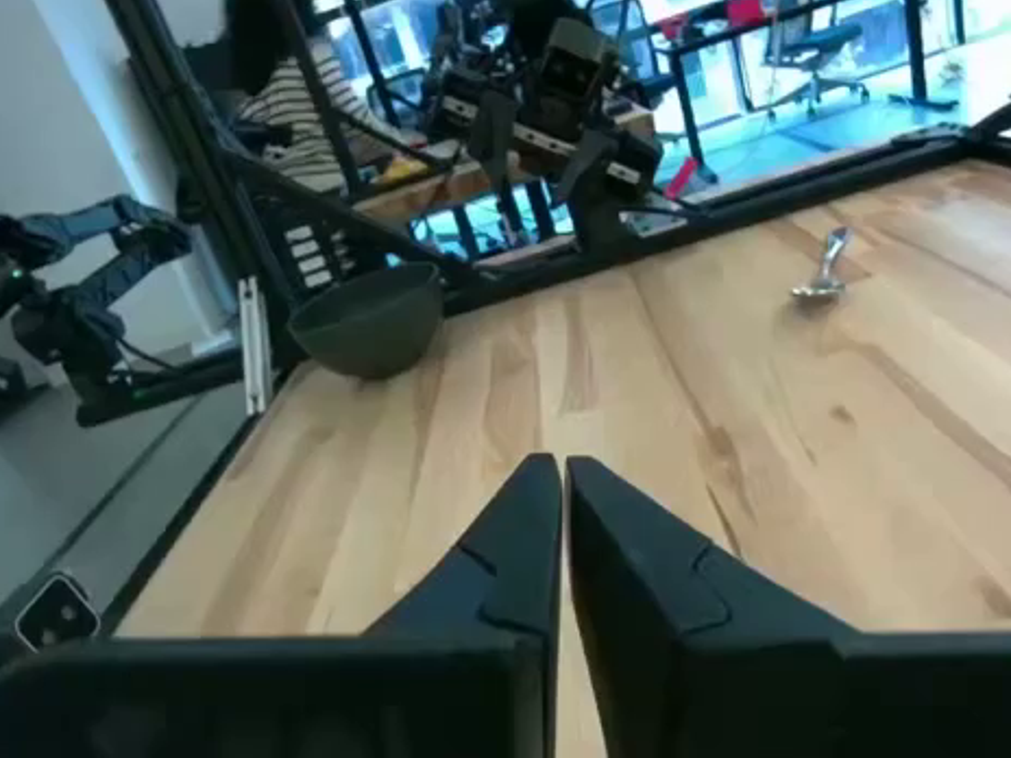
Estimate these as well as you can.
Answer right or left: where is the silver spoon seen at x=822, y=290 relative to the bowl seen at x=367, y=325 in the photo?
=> right
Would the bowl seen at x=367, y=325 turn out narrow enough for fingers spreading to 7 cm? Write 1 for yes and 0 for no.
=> 0
